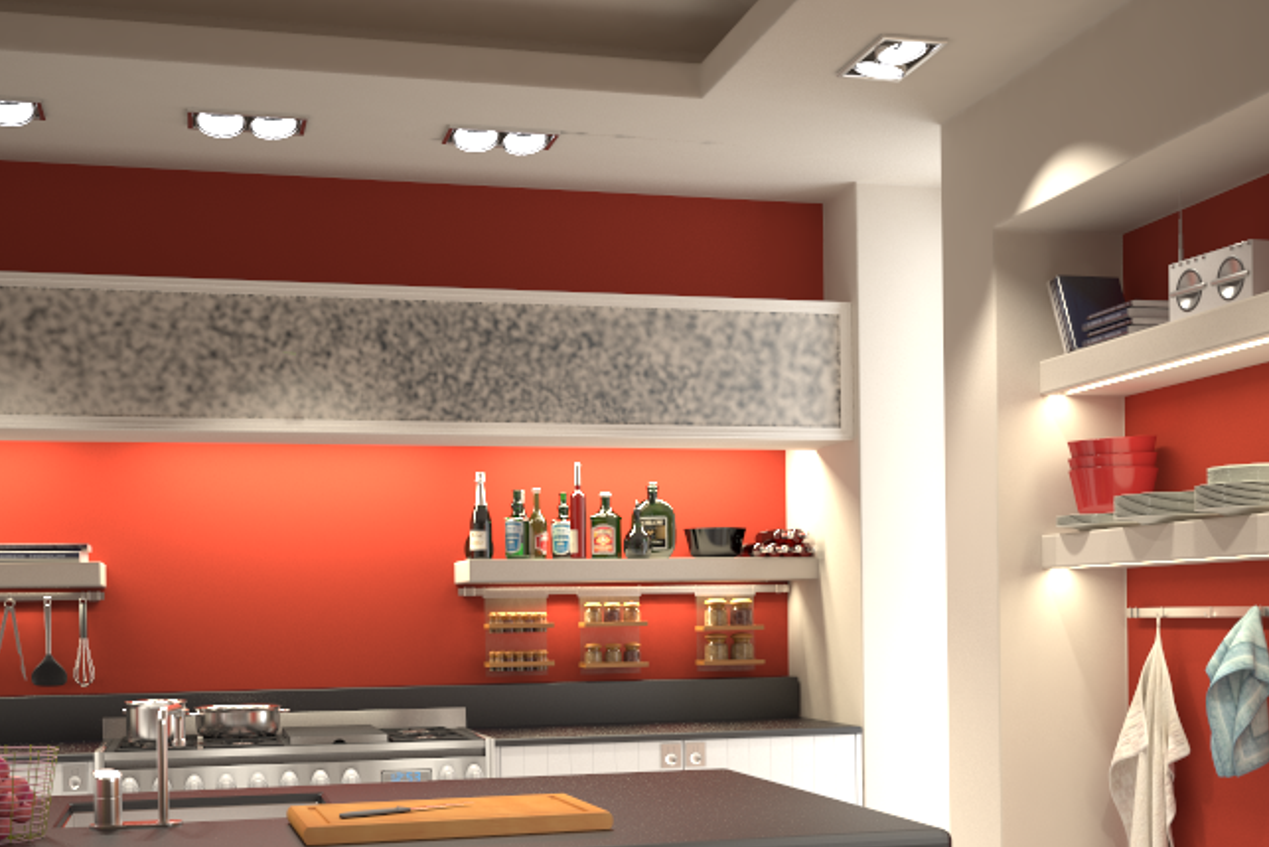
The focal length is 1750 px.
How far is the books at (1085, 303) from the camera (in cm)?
524.2
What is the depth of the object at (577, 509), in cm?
672.6
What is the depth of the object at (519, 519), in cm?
659.8
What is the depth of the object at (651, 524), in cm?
687.4
